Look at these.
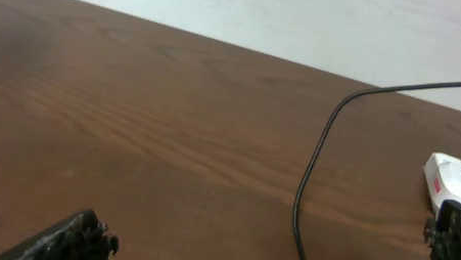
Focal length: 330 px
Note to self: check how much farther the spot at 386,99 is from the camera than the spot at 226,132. 113 mm
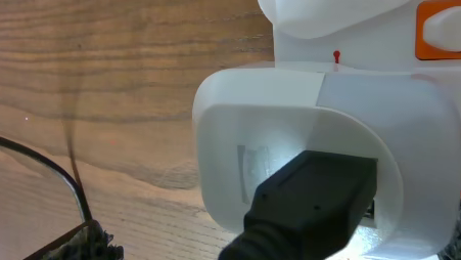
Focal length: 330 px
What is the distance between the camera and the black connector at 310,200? 51 mm
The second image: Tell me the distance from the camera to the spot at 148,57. 169 mm
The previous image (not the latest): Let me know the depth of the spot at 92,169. 337 mm
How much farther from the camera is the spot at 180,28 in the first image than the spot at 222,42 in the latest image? 509 mm
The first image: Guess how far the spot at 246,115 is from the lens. 441 mm
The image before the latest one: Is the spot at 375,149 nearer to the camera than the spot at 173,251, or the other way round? the spot at 173,251
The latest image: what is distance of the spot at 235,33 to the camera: 141 mm
